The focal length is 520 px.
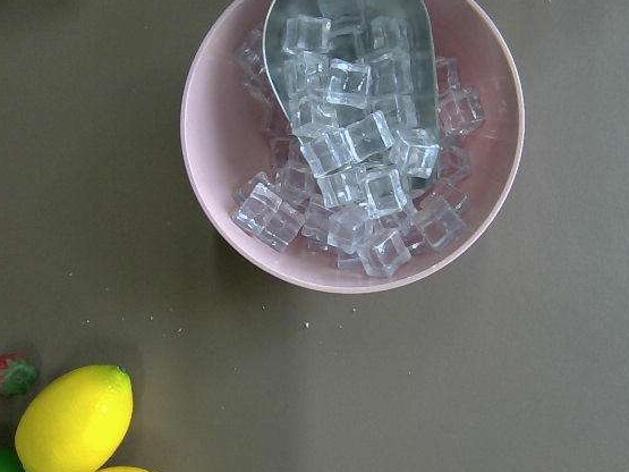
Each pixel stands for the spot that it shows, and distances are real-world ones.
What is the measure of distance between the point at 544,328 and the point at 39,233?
1.299ft

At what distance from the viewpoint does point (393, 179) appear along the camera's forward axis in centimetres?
31.1

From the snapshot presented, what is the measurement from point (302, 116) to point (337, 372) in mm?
194

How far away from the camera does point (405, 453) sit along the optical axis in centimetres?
39.0

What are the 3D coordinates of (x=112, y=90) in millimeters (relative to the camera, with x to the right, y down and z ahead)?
(-160, -116, 417)

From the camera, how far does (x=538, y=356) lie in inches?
15.20

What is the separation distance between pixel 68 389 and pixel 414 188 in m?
0.267

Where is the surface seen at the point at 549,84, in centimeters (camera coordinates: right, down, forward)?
(17.6, -11.4, 39.3)

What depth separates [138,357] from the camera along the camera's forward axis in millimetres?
407

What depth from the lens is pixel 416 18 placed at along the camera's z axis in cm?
29.7

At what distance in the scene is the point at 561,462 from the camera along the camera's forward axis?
382 mm

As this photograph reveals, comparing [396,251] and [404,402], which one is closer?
[396,251]

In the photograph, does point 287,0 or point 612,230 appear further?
point 612,230

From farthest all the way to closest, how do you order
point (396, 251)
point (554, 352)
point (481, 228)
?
point (554, 352), point (396, 251), point (481, 228)

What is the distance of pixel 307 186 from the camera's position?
0.342m

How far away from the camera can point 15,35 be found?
424 mm

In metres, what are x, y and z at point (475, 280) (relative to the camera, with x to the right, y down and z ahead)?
(0.120, 0.034, 0.391)

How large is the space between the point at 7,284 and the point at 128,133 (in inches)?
6.05

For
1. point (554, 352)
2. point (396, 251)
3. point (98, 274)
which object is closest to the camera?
point (396, 251)

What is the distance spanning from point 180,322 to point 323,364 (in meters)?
0.115

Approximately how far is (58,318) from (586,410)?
0.407 metres

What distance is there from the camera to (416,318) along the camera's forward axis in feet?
1.290

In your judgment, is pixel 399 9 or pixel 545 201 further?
pixel 545 201
